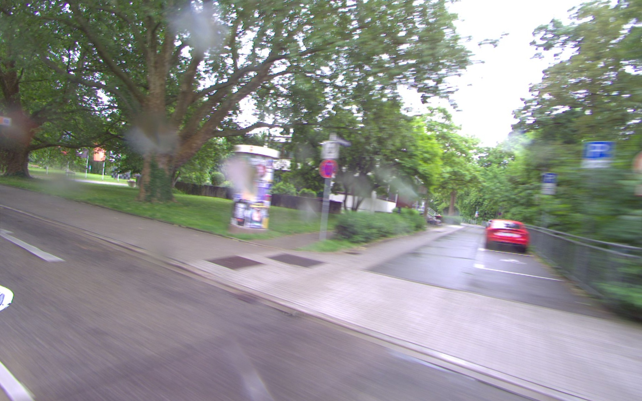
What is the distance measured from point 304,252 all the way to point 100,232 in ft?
18.3

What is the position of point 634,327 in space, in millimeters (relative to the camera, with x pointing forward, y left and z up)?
(5367, -5083, -1844)

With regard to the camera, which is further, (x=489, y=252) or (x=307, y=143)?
(x=307, y=143)

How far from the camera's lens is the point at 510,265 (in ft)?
35.7

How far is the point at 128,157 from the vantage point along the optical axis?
33.8 meters

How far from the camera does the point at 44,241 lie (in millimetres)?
7241

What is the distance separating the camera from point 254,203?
10783 millimetres

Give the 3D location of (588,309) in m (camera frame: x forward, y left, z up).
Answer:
(6.20, -5.00, -1.81)

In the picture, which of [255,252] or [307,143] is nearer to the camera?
[255,252]

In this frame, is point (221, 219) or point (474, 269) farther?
point (221, 219)

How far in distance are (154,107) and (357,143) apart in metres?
13.8

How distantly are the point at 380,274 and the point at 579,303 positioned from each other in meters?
3.97

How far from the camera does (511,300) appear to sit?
635 centimetres

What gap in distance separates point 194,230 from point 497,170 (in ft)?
142

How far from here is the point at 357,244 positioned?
12451 millimetres

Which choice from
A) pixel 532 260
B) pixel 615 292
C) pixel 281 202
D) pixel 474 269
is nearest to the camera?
pixel 615 292

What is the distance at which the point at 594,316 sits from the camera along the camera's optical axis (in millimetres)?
5747

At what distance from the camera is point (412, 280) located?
734 centimetres

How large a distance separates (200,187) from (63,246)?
32.3 metres

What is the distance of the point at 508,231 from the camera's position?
15093 mm

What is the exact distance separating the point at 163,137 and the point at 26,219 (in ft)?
21.5

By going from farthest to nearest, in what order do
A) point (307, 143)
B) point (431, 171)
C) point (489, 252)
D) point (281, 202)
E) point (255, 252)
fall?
1. point (281, 202)
2. point (307, 143)
3. point (431, 171)
4. point (489, 252)
5. point (255, 252)

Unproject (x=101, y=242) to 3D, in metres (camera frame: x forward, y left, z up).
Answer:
(7.93, 5.32, -0.76)
